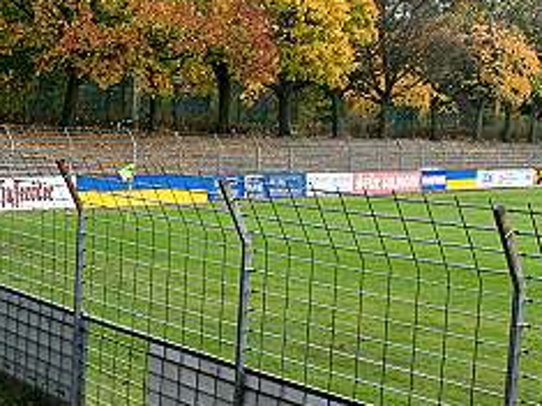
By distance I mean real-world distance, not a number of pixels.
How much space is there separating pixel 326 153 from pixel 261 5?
6.75 m

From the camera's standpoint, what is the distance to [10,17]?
3714 centimetres

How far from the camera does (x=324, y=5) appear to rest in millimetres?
46379

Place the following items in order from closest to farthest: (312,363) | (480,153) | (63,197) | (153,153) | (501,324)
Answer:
(312,363)
(501,324)
(63,197)
(153,153)
(480,153)

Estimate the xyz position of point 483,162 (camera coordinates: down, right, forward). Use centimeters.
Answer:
(-190, 989, 5308)

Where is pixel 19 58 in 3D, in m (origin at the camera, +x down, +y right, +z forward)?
(-5.13, -8.89, 37.75)

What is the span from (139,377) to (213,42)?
30189mm

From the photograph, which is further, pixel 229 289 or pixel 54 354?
pixel 229 289

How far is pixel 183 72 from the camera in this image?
140ft

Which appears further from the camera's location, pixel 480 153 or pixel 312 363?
pixel 480 153

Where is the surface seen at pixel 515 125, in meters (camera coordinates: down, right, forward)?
(-5.64, 17.64, 82.43)

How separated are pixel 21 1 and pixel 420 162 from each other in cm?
1840

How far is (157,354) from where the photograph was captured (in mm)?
6969

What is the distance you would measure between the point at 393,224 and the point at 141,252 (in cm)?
929

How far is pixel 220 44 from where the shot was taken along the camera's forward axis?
39.3 meters

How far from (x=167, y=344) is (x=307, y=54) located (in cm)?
3989

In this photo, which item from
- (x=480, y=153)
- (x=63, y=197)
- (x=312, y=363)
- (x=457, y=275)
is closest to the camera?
(x=312, y=363)

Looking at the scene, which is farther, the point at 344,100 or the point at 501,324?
the point at 344,100

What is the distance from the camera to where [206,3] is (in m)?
40.3

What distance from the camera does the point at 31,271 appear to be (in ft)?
44.0

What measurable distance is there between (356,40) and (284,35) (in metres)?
4.96

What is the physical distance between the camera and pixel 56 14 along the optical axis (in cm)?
3607

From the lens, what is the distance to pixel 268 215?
2271cm
